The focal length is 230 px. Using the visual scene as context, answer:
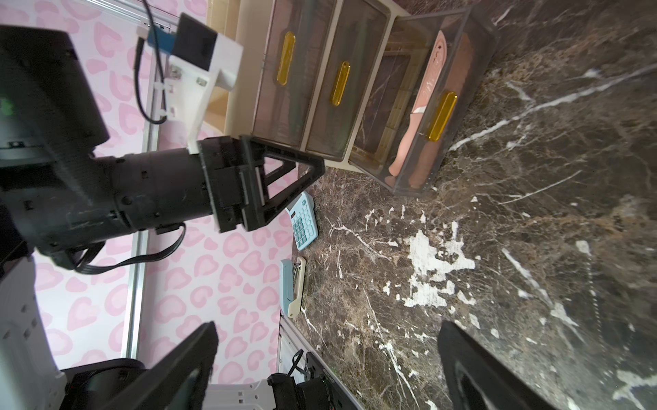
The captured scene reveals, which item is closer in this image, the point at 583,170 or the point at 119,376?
the point at 583,170

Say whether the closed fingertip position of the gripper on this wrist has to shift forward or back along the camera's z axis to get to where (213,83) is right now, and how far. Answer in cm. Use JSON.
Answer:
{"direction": "forward", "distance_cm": 7.8}

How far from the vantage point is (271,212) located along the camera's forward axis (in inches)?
7.29

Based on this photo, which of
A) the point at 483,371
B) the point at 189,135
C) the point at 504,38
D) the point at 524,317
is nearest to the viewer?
the point at 483,371

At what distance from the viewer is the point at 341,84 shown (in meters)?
0.298

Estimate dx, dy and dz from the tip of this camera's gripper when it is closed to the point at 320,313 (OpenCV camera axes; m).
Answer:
(-0.013, 0.190, 0.453)

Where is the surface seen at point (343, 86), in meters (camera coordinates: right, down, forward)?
(0.023, -0.144, 0.298)

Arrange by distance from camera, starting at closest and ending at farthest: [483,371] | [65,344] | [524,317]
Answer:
[483,371] < [524,317] < [65,344]

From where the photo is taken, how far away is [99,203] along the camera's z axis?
148 mm

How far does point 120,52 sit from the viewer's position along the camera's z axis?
0.556 m

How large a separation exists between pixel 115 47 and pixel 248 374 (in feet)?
2.972

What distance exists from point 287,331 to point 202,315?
0.821 ft

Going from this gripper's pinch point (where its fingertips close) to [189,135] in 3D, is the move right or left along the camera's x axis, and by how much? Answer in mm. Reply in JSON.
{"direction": "left", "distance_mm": 103}

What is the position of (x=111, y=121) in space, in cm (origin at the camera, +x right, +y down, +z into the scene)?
(-51.6, -18.9, 55.2)

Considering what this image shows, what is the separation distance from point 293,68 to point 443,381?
0.396 metres

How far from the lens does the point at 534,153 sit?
22.5cm

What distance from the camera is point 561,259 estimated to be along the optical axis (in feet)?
0.665

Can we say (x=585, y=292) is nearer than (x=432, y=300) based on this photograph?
Yes

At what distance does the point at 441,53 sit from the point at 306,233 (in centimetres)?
45.5

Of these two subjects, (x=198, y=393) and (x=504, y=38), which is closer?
(x=198, y=393)

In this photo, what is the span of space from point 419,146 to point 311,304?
465 mm

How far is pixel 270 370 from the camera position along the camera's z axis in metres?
0.755

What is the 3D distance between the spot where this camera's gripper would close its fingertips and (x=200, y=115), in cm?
16.7

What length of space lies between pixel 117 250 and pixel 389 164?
66.5cm

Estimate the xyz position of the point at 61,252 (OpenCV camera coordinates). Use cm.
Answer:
(-18.3, 3.0, 15.8)

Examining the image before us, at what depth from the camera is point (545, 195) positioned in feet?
0.706

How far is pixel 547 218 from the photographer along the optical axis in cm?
21.3
